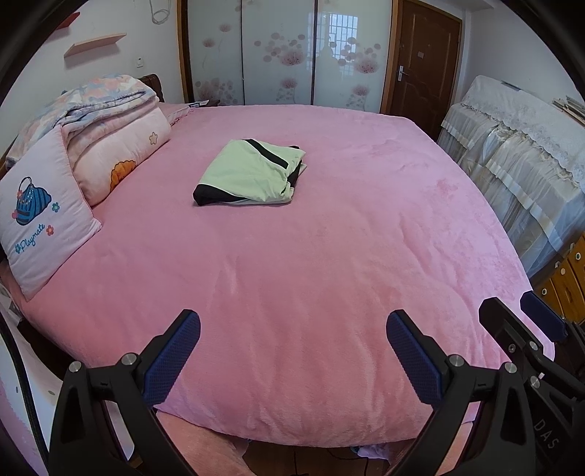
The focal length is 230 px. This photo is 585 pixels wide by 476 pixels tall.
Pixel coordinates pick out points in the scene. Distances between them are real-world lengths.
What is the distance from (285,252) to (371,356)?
264 millimetres

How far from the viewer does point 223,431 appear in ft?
0.83

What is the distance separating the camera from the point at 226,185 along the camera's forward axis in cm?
58.1

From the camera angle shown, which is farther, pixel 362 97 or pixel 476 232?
pixel 362 97

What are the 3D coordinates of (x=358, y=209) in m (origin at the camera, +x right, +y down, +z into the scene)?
(0.177, -0.102, 0.568)

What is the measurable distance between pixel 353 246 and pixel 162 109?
1624 mm

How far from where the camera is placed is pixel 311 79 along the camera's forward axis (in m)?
1.74

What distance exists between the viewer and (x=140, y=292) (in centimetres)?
38.3

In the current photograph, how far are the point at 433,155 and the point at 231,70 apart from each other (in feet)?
6.83

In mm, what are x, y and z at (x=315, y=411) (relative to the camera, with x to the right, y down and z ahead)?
(36, 238, 266)

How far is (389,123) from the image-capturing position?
1202mm

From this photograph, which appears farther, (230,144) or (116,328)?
(230,144)

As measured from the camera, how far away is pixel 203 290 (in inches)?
15.66

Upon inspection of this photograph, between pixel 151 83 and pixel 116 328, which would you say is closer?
pixel 116 328

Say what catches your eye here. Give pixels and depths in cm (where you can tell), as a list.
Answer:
- folded quilt [98,99]
- pink bed [310,263]: 44.7 cm
- lace-covered cabinet [519,146]
- flowered pillow [117,157]: 64.1 cm
- brown door [420,62]

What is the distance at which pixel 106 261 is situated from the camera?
17.03 inches

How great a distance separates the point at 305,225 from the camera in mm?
522

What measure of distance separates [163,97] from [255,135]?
5.097ft
